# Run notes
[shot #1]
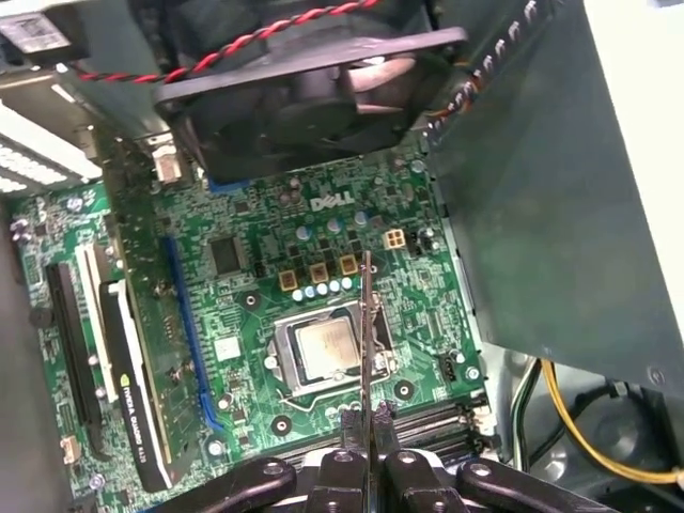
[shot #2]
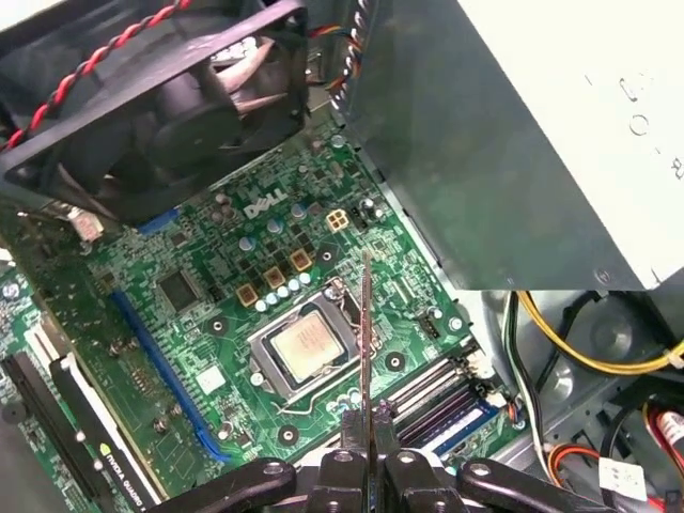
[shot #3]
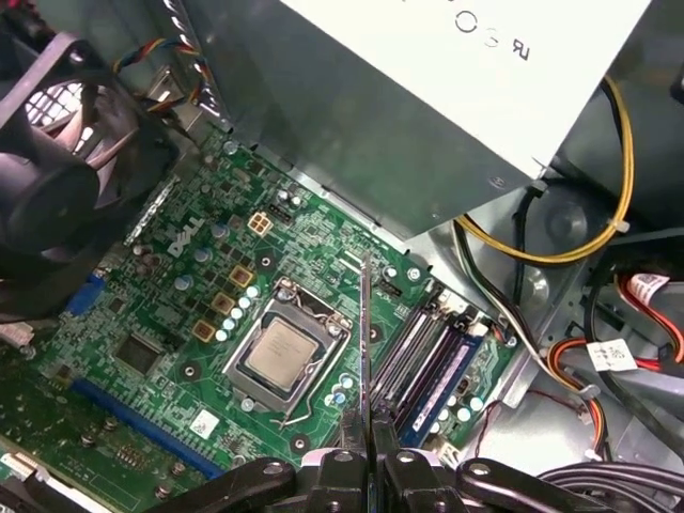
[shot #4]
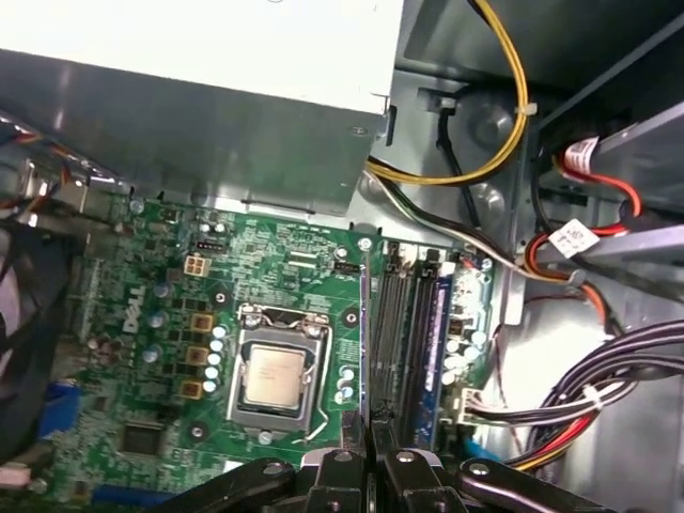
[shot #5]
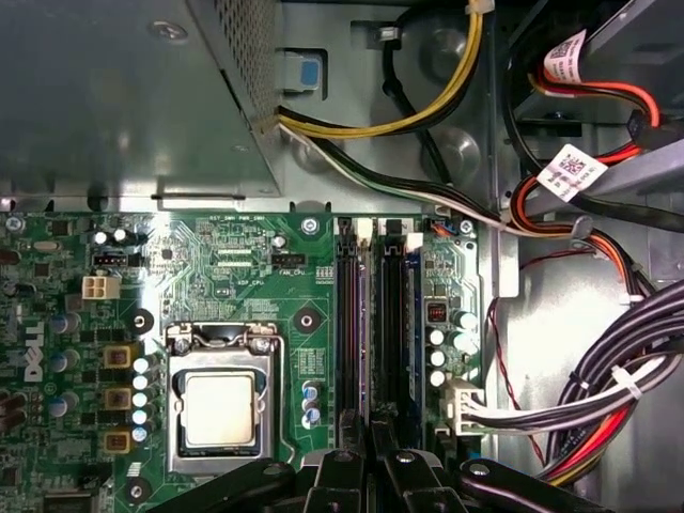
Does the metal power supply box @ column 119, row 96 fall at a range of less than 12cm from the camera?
yes
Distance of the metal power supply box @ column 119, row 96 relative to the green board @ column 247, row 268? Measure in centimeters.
10.9cm
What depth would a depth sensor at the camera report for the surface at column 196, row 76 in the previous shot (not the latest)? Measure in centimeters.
10.5cm
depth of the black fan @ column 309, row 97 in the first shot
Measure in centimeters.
14.4cm
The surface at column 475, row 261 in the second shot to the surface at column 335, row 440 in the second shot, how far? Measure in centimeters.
12.8cm
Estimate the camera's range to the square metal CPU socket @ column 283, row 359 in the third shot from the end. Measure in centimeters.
23.8cm
